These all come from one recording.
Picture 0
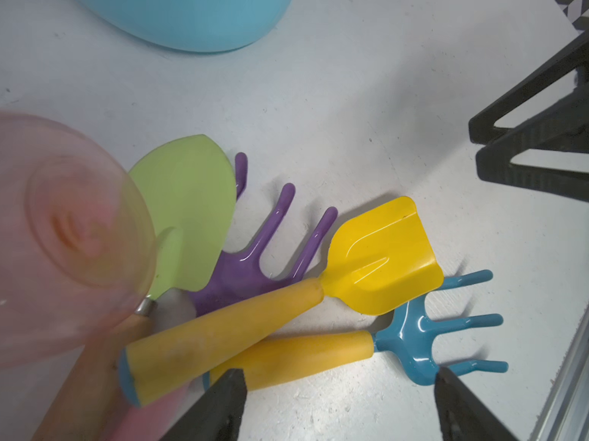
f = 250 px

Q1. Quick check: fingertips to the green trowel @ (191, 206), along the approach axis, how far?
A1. ~8.4 cm

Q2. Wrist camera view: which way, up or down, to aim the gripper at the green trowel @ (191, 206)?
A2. up

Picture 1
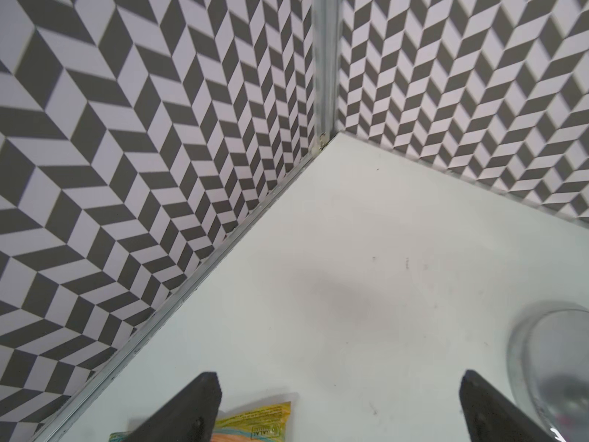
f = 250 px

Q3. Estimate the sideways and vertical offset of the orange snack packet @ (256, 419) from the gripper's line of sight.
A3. 5.5 cm left, then 15.0 cm down

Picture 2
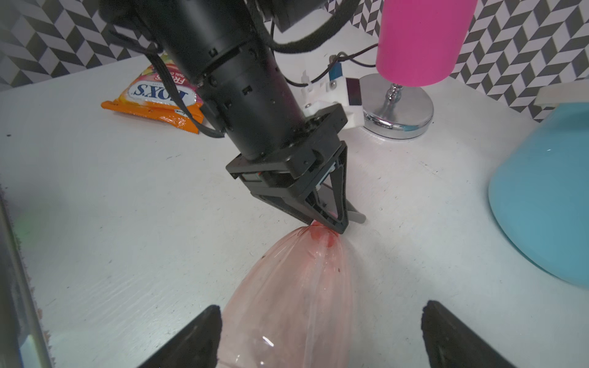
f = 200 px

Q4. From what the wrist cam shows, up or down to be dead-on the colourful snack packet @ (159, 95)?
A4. up

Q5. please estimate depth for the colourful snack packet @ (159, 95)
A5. ~28.9 cm

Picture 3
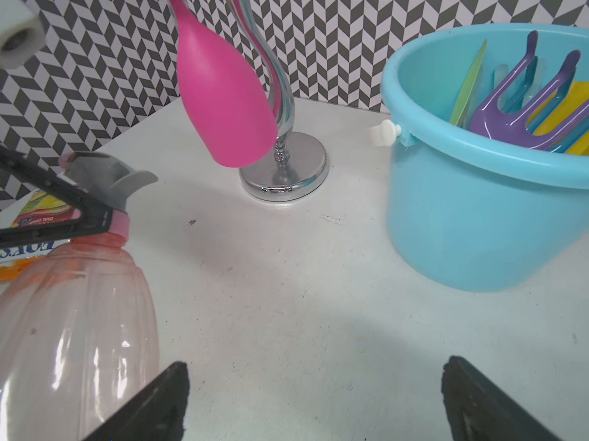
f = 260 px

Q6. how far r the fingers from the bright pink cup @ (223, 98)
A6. ~21.7 cm

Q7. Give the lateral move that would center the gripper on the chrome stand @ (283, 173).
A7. 3.0 cm left

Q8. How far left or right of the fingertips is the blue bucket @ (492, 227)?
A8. 12.7 cm right

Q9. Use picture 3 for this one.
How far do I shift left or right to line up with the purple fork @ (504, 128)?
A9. 18.6 cm right

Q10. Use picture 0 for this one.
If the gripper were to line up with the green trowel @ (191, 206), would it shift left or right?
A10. left

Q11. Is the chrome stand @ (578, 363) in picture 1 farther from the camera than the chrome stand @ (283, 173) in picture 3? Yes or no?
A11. no

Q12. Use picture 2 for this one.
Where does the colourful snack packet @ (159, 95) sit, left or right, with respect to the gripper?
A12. left

